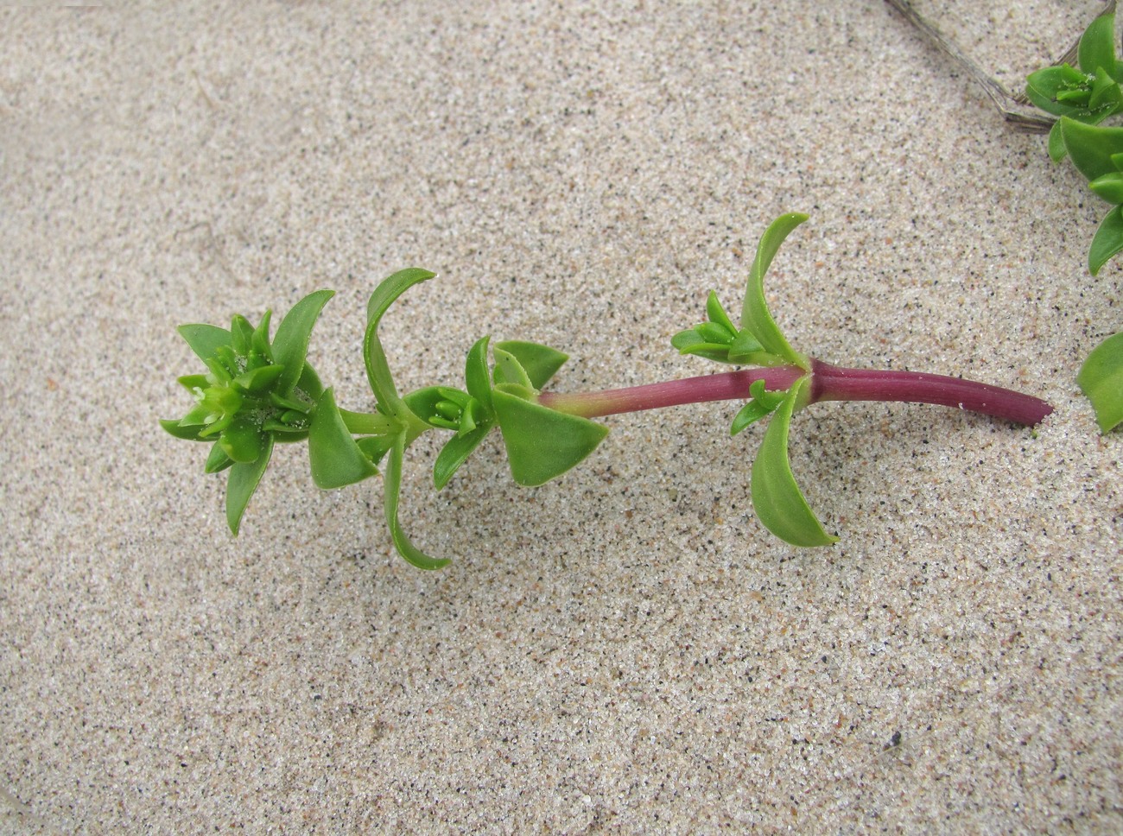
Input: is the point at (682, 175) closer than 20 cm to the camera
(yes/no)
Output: yes
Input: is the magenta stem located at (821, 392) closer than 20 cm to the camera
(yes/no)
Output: yes
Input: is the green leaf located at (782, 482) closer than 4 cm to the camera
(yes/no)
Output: no
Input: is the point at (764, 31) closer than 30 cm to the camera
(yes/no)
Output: yes
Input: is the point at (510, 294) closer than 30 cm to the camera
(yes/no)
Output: yes
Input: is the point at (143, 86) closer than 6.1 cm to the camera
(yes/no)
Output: no
